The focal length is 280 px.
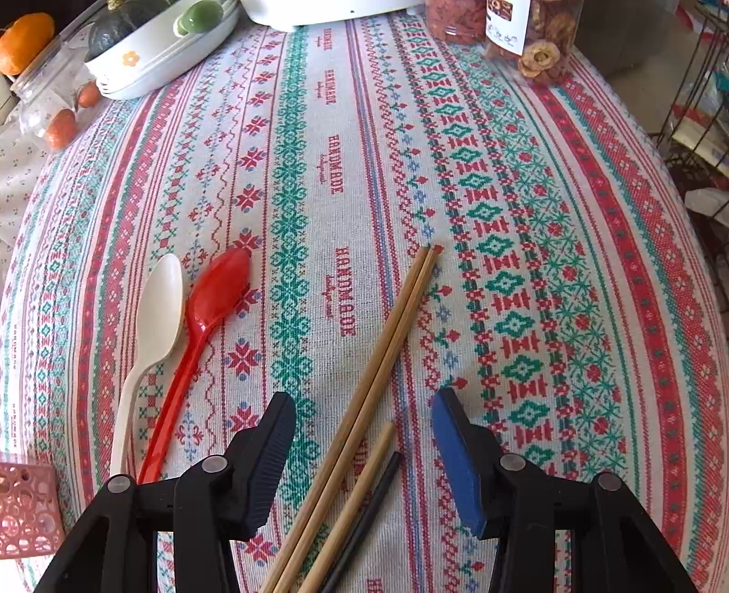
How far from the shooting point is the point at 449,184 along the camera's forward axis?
0.497ft

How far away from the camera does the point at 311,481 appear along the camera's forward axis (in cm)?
12.2

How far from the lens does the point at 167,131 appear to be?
0.673ft

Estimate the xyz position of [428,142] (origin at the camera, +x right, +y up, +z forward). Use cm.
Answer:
(3.3, 8.7, 16.1)

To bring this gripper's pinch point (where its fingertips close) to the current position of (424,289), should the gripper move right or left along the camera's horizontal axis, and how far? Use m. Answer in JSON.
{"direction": "right", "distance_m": 0.023}

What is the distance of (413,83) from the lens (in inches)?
7.00

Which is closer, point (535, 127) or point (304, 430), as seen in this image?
point (304, 430)

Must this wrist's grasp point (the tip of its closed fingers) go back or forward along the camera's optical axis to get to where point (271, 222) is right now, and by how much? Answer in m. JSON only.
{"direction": "forward", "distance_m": 0.032}

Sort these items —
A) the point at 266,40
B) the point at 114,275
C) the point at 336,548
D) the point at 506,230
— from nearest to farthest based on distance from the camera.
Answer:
the point at 336,548, the point at 506,230, the point at 114,275, the point at 266,40

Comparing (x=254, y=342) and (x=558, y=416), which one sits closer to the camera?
(x=558, y=416)

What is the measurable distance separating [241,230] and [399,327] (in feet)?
0.32

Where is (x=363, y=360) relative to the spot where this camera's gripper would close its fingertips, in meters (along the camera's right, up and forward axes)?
(-0.002, 0.015, 0.004)

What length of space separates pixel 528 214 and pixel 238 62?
0.862 ft

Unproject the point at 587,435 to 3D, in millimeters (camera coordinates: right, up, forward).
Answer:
(89, -52, 107)

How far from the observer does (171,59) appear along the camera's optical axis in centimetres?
20.1

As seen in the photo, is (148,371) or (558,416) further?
(148,371)

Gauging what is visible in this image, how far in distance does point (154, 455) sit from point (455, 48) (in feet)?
1.04

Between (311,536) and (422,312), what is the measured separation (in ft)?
0.34

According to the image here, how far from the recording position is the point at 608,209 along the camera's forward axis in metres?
0.13

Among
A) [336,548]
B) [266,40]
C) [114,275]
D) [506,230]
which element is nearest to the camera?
[336,548]

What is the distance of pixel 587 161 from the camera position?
0.14 metres

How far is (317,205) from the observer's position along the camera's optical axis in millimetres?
159

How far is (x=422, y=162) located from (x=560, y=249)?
0.08 m

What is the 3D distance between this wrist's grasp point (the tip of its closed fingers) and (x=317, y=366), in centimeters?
2.5

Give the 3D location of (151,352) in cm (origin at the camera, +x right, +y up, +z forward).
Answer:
(-10.7, -2.3, 14.2)

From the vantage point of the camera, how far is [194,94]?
215 mm

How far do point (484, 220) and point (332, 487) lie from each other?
0.429ft
